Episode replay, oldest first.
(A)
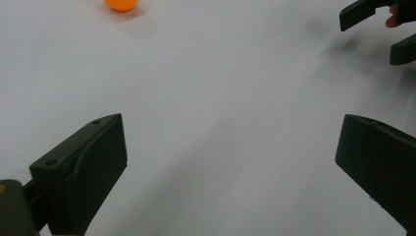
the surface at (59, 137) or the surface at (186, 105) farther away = surface at (186, 105)
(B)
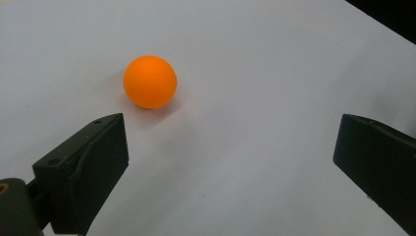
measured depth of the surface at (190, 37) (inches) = 9.1
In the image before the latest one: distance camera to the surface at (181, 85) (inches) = 7.7
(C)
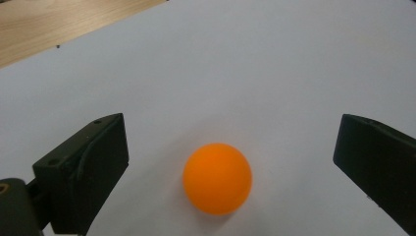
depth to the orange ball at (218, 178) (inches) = 4.5
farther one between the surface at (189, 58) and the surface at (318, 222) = surface at (189, 58)
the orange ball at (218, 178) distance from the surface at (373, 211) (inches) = 5.0
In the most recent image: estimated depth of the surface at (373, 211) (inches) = 6.1
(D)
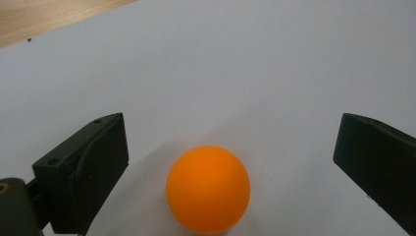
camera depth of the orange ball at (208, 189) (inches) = 3.5
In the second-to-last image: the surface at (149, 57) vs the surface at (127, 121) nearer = surface at (127, 121)
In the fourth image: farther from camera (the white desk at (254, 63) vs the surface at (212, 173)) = white desk at (254, 63)
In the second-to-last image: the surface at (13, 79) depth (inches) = 6.2
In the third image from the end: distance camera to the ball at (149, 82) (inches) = 6.0
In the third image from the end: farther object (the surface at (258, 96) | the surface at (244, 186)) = surface at (258, 96)
